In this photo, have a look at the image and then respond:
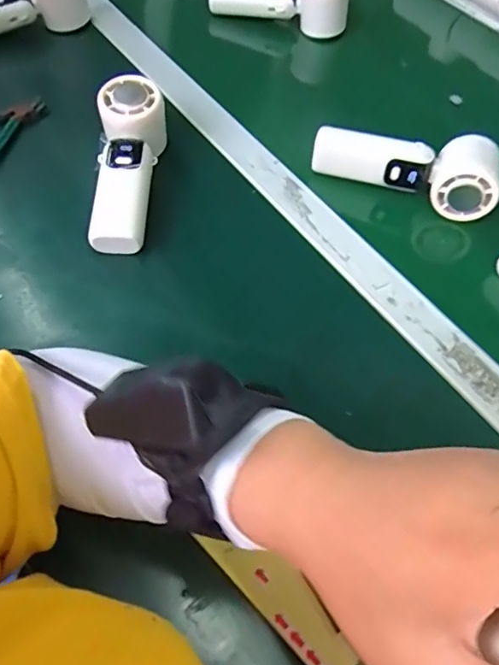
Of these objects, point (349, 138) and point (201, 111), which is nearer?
point (349, 138)

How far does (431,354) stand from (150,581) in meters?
0.251

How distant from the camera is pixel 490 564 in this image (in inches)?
5.63

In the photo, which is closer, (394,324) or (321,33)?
(394,324)

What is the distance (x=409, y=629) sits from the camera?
157 mm

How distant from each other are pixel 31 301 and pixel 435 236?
14.35 inches

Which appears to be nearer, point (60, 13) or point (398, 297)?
point (398, 297)

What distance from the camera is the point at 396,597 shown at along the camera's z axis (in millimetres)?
157

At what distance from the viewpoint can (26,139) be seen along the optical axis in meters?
0.525

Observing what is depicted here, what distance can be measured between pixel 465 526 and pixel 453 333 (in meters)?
0.291

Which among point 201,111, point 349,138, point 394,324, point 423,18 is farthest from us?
point 423,18

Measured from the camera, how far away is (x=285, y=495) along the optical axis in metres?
0.200

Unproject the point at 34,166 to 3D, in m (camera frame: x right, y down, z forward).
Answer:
(-0.200, -0.154, 0.504)

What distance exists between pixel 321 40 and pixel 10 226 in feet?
1.458

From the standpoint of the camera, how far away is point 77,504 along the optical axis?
11.23 inches

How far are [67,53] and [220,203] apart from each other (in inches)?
12.32

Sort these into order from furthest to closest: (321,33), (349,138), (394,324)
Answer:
(321,33), (349,138), (394,324)

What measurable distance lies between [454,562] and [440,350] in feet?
0.920

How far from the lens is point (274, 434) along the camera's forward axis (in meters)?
0.220

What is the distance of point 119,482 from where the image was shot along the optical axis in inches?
10.99

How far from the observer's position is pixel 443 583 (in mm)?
150

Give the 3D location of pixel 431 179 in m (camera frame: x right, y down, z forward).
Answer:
(0.163, -0.136, 0.485)

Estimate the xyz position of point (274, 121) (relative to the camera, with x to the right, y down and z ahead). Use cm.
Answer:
(5.8, -48.8, 125.7)
